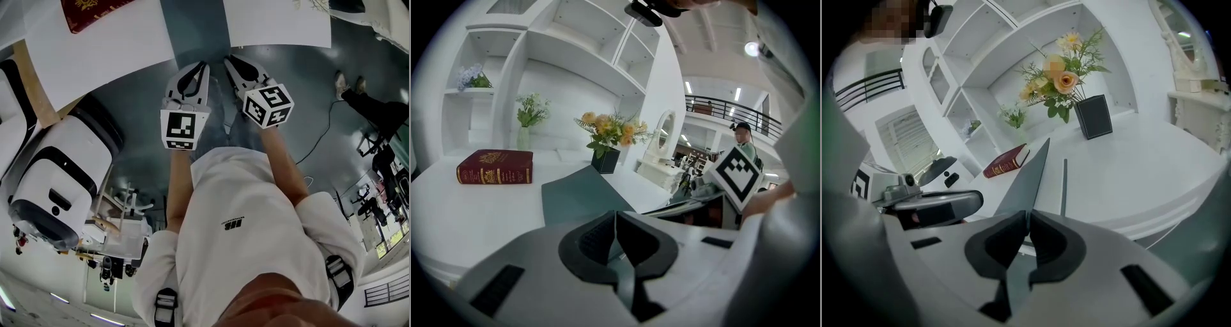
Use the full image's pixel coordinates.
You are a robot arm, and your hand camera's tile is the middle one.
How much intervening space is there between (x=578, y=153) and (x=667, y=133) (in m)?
1.58

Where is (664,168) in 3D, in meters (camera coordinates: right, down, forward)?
(0.619, 0.069, 1.124)

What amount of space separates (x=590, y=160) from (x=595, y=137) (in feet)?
0.83

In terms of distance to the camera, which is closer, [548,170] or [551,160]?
[548,170]

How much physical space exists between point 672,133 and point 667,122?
227 millimetres

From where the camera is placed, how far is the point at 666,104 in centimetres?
116.2

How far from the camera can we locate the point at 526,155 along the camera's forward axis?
26.8cm

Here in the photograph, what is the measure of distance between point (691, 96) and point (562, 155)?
5.43 m

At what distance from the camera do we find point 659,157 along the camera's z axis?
4.177 feet

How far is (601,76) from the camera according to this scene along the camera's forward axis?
1.483 feet

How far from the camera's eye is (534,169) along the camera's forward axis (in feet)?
0.94

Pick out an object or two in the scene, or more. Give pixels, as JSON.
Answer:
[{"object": "closed red book", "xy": [495, 167]}, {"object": "grey notebook", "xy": [578, 195]}, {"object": "broad white desk", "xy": [469, 217]}]

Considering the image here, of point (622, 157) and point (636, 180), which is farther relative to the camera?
point (622, 157)

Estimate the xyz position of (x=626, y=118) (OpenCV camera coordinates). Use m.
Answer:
(0.089, -0.327, 0.670)

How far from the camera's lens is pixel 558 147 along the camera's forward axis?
576 mm

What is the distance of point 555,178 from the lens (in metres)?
0.29

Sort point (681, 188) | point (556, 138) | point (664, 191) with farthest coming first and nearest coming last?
point (681, 188), point (556, 138), point (664, 191)

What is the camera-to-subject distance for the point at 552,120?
1.626 ft
